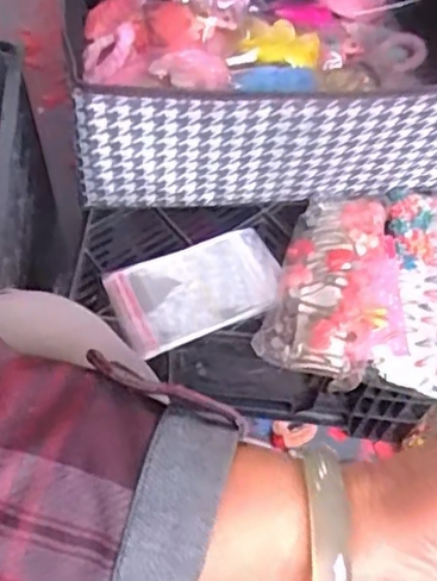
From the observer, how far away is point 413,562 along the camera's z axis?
0.25m

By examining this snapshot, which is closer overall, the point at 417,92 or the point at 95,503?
the point at 95,503

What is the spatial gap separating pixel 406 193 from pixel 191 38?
0.28 m

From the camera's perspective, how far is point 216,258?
2.670 ft

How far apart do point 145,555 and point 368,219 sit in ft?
1.70

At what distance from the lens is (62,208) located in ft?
3.92

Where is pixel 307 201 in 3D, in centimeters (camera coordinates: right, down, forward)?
(9.4, -9.4, 75.4)

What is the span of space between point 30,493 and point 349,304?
0.44 meters

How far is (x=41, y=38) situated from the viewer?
1172mm

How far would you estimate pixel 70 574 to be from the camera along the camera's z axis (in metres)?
0.26

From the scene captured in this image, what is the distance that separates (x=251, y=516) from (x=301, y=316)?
419 millimetres

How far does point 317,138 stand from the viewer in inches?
25.69

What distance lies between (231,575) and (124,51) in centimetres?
62.6

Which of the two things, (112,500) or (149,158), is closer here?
(112,500)

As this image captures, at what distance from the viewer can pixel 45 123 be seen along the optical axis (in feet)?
3.78

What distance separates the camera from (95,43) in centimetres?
78.3

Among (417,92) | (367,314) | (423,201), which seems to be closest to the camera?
(417,92)

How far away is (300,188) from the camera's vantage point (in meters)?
0.74

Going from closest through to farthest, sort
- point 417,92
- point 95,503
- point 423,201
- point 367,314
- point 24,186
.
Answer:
point 95,503, point 417,92, point 367,314, point 423,201, point 24,186

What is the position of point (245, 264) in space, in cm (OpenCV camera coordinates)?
(3.1, -3.0, 82.0)

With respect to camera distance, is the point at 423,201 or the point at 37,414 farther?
the point at 423,201

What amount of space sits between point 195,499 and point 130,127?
43.7cm

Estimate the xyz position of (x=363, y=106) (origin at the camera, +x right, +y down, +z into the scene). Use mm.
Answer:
(126, -160, 615)
